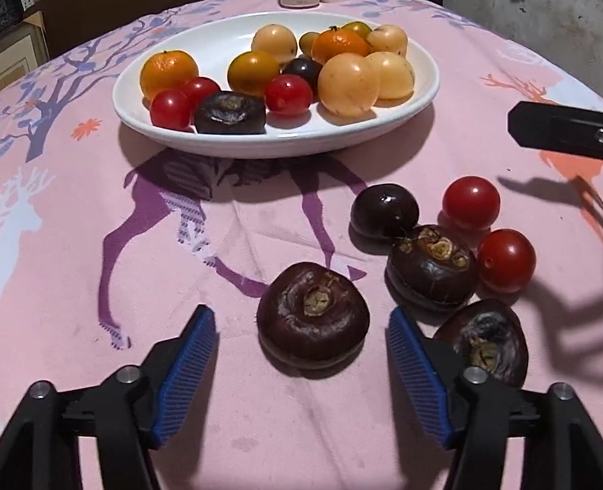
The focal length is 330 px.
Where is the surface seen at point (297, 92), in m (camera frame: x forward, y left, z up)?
(0.186, 0.003, 0.095)

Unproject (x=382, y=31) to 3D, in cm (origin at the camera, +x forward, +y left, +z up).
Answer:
(21.8, -6.7, 17.3)

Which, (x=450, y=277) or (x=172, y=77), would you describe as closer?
(x=450, y=277)

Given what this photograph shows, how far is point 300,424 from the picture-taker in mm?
108

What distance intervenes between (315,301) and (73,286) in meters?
0.129

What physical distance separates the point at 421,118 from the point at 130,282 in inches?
8.57

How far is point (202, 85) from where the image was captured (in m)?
0.192

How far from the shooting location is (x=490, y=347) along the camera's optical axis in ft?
0.329

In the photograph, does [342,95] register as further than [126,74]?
No

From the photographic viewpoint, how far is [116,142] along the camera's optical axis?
21.0cm

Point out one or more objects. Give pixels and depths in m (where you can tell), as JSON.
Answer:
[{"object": "white plate", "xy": [421, 94]}, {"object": "dark fruit", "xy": [311, 315], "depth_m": 0.114}, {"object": "tabletop", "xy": [42, 284], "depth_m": 0.141}]

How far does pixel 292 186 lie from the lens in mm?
176

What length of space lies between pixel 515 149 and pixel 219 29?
307 mm

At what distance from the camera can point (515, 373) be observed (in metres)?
0.094

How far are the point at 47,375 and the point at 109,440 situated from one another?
0.102 meters

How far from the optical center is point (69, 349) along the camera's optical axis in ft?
0.395

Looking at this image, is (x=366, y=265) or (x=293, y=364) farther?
(x=366, y=265)

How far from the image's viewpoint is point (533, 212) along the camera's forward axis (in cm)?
16.2
